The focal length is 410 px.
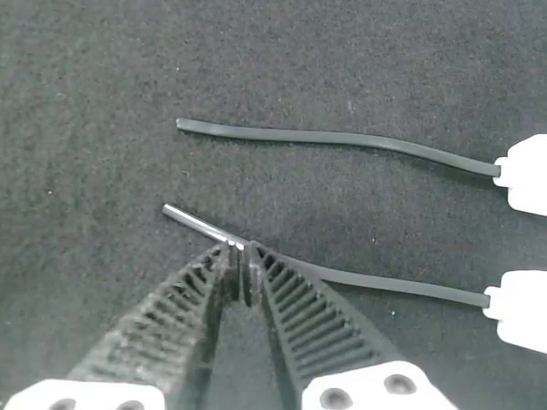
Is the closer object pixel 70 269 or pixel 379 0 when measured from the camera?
pixel 70 269

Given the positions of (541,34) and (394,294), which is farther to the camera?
(541,34)

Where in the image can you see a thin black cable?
(379,280)

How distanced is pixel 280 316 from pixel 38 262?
0.111 metres

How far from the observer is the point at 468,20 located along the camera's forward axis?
0.612 ft

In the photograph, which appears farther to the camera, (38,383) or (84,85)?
(84,85)

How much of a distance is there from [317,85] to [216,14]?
2.16 inches

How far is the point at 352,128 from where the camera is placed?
17.5 centimetres

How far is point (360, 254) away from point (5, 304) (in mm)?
137

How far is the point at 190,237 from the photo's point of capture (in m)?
0.164

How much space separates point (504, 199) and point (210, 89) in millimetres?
131

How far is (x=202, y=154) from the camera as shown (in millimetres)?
170

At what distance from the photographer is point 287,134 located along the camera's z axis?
0.172 m

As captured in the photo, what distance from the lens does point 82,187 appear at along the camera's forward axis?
0.544 ft

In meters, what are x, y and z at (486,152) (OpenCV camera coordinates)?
(0.090, -0.022, 0.175)

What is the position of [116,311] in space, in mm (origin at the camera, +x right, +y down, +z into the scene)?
(-59, 40, 158)

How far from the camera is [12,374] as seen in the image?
0.152 m

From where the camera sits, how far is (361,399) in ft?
0.242
